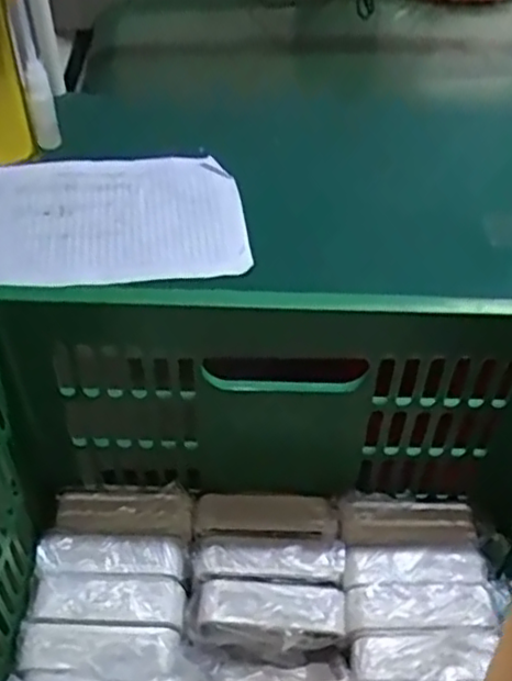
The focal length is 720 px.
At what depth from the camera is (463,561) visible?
599mm

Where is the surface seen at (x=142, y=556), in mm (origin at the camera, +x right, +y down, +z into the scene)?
(-99, 188, 599)

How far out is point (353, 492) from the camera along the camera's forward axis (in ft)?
2.12

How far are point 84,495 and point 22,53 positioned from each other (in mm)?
432

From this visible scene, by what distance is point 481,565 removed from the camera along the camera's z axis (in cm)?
59.9

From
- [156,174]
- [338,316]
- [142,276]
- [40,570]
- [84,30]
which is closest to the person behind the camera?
[338,316]

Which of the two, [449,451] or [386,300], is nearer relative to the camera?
[386,300]

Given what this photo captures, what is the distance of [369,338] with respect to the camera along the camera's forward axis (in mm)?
551

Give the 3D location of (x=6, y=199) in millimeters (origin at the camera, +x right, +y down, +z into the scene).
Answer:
(-245, -132, 742)

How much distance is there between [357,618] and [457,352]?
0.756 ft

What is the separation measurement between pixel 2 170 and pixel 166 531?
40.4 cm

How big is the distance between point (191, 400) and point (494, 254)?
32.7 centimetres

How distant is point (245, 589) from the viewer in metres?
0.58

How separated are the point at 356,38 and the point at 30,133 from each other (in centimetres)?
57.5

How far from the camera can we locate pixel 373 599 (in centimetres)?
57.5

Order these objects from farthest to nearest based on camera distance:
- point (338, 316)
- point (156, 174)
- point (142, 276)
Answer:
point (156, 174), point (142, 276), point (338, 316)

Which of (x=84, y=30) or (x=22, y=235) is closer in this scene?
(x=22, y=235)

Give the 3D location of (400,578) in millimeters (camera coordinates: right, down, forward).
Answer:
(123, 204, 589)

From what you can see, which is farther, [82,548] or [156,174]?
[156,174]

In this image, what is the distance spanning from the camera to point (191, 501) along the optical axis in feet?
2.12

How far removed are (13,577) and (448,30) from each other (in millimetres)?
1039

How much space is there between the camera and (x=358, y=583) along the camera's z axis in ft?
1.92

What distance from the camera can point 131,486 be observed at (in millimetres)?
655
